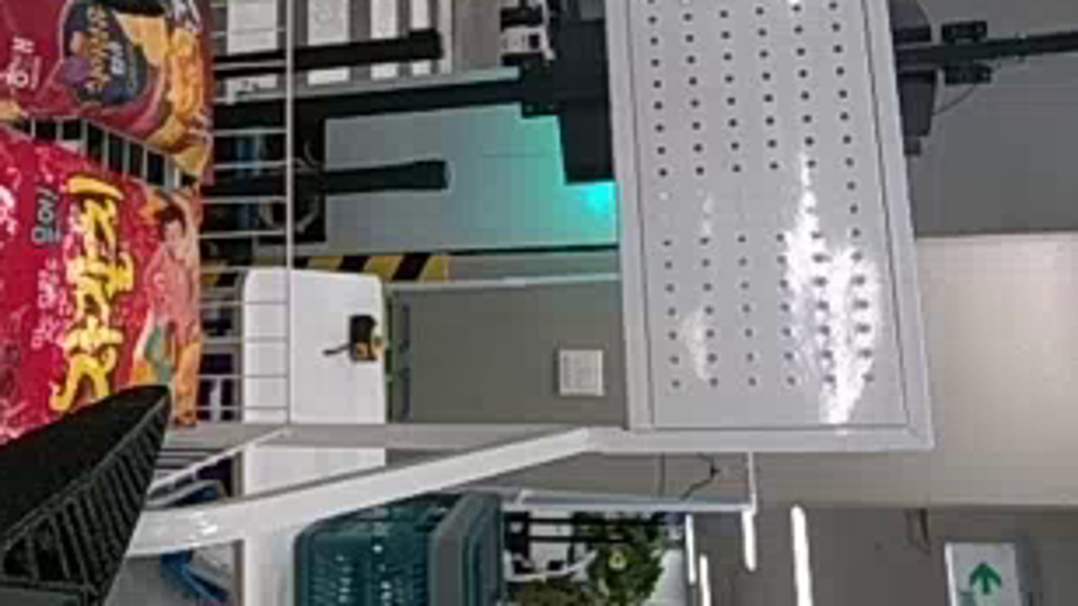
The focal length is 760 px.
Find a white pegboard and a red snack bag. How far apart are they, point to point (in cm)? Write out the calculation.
White pegboard: at (771, 299), depth ≈ 51.3 cm
Red snack bag: at (61, 57), depth ≈ 38.8 cm
Offset in the image plane ≈ 44.0 cm
Depth offset = 51.3 - 38.8 = 12.5 cm
Total distance = √(offset in the image plane² + depth offset²) = √(44.0² + 12.5²) = 45.7 cm
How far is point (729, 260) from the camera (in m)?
0.52
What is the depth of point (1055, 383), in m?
1.77
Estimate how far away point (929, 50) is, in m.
1.30
